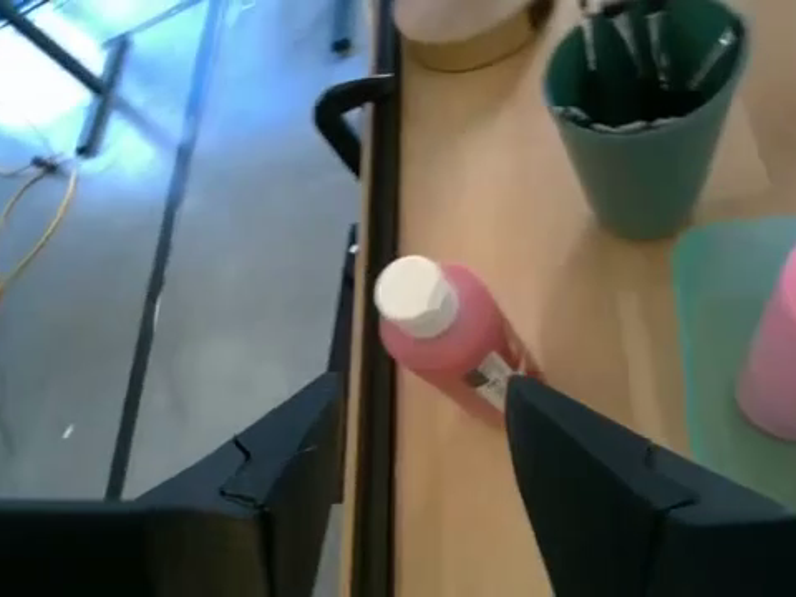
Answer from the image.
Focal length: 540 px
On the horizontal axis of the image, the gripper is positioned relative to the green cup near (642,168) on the left.
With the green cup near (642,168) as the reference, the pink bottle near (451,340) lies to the left in the picture.
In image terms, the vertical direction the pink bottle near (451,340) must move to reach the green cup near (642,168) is up.
